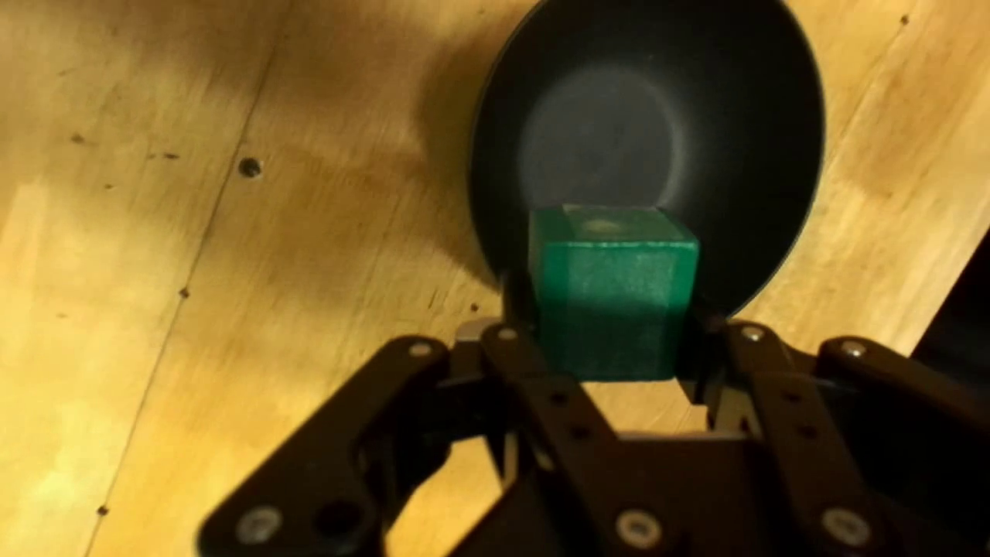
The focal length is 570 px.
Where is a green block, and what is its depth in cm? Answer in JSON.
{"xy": [618, 287], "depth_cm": 14.2}
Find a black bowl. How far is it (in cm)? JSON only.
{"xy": [742, 155], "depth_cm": 30.0}
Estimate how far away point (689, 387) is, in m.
0.144
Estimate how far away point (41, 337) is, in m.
0.271
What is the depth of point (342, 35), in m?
0.270
